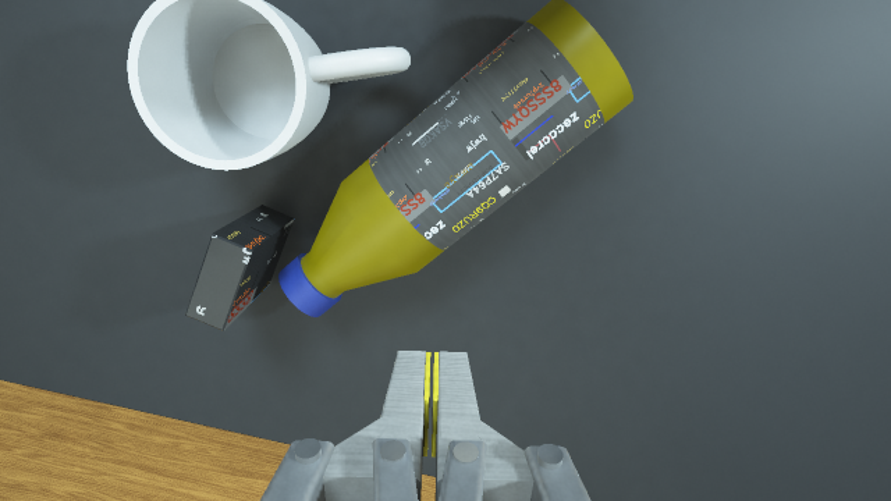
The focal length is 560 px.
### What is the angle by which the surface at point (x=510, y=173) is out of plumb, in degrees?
56

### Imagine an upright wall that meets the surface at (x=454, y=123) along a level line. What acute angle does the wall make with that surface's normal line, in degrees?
35

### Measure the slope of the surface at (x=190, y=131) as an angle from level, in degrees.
88

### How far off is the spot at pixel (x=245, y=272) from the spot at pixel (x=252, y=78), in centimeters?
10.1

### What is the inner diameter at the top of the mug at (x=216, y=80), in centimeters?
6.3

